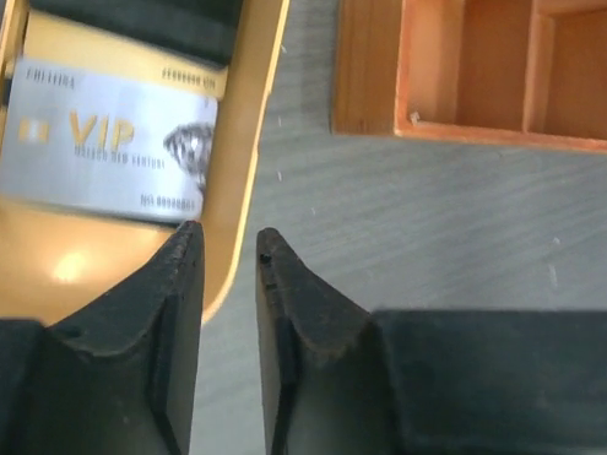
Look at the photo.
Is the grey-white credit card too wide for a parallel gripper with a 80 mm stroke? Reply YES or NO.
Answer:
NO.
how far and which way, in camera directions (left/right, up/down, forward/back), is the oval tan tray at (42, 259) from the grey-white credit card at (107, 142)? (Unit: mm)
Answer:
26 to the left, 47 down, 2 back
